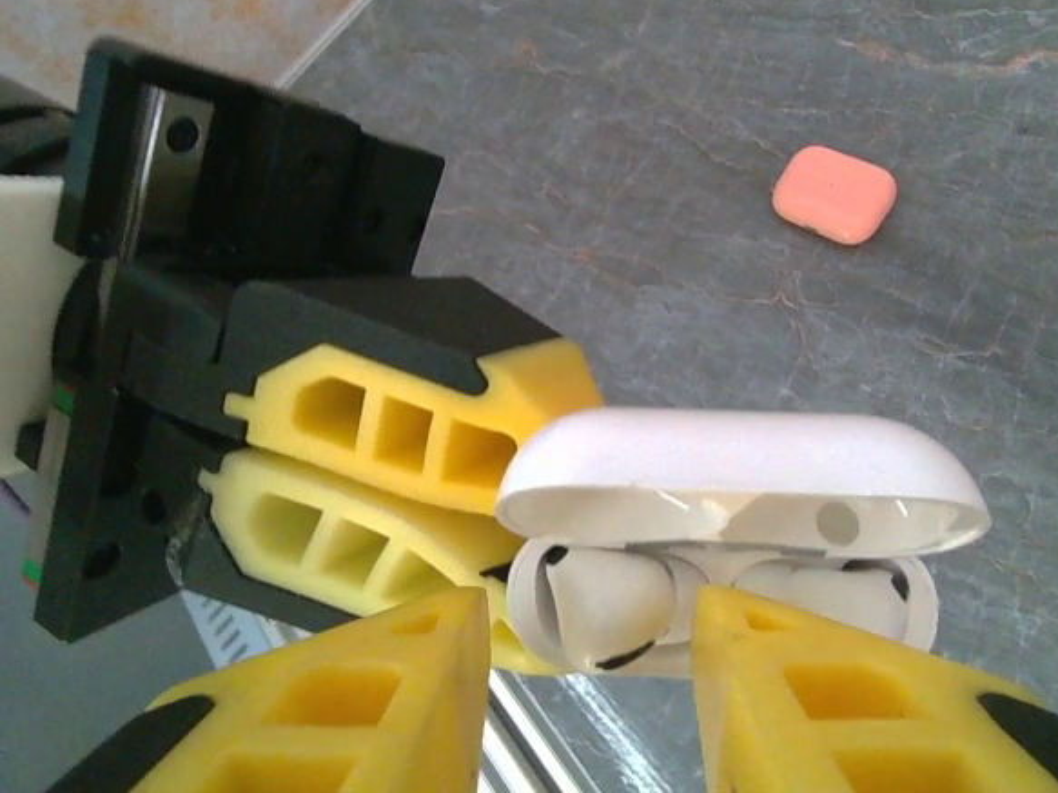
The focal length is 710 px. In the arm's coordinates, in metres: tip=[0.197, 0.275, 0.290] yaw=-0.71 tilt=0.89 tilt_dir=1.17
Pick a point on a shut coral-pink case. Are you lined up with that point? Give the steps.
Shut coral-pink case: pixel (835, 195)
Going straight down, the gripper lands at: (594, 618)
Error right in the picture: about 0.044 m
Error up in the picture: about 0.212 m
Picture right, in the arm's axes = (cos(yaw), sin(yaw)) = (cos(-0.71), sin(-0.71)) = (0.758, -0.652)
Picture up, in the arm's axes = (-sin(yaw), cos(yaw)) = (0.652, 0.758)
Move = error right * picture right + error up * picture up = 0.044 * (0.758, -0.652) + 0.212 * (0.652, 0.758) = (0.172, 0.132) m
Goal = tip + move = (0.197, 0.275) + (0.172, 0.132) = (0.369, 0.407) m
Distance to move = sqrt(0.172^2 + 0.132^2) = 0.217 m
Lined up (within 0.02 m)? 0.217 >= 0.02, so no
